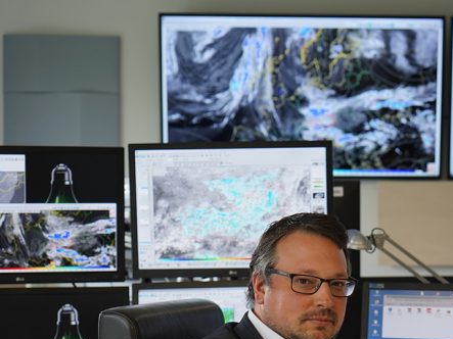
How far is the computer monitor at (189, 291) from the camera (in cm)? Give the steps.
Opposite edges: (131, 301), (246, 301)
Real span ≈ 33.8 cm
Apparent span = 246 − 131 = 115 px
Focal length ≈ 910 px
Distance = focal length × real span / apparent span = 910 × 33.8 / 115 = 267.5 cm
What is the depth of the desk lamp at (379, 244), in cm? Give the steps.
Opposite edges: (347, 236), (449, 282)
Real span ≈ 34.0 cm
Apparent span = √((449 − 347)² + (282 − 236)²) = 112 px
Distance = focal length × real span / apparent span = 910 × 34.0 / 112 = 276.2 cm
